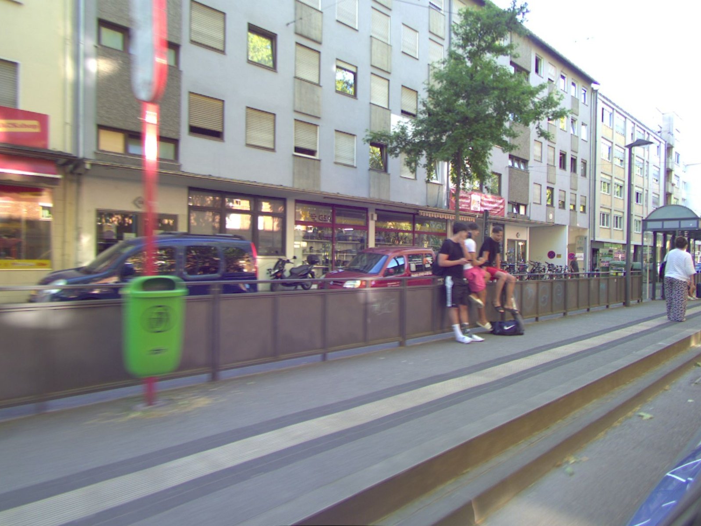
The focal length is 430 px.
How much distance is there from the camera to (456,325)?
6655 mm

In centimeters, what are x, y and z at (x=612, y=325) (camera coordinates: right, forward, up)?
(469, 805, -109)

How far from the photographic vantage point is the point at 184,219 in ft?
43.4

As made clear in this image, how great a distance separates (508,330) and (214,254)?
5629 mm

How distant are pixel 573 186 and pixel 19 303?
35828mm

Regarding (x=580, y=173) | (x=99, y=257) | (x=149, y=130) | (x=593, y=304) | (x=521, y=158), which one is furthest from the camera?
(x=580, y=173)

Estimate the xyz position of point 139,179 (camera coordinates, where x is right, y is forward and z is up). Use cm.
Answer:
(-610, 1231, 232)

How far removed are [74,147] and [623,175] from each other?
4337 cm

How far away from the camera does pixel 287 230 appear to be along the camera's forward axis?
15894 millimetres

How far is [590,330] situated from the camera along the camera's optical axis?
7523 millimetres

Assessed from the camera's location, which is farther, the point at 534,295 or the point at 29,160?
the point at 29,160

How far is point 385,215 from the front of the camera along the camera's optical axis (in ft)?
73.1

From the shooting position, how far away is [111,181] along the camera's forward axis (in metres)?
11.8

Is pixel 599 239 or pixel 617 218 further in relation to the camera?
pixel 617 218

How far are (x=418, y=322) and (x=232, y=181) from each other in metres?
8.37

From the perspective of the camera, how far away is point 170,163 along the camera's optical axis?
42.1 feet

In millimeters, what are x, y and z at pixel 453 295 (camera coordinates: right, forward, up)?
(1545, 6647, -470)

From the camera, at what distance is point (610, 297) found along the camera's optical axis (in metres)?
11.9

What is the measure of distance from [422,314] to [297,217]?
10.8 meters

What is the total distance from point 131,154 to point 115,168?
155 centimetres

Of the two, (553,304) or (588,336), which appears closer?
(588,336)

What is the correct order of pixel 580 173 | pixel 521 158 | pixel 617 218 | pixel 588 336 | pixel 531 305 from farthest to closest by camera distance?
pixel 617 218 > pixel 580 173 > pixel 521 158 > pixel 531 305 > pixel 588 336

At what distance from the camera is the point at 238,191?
14.5m
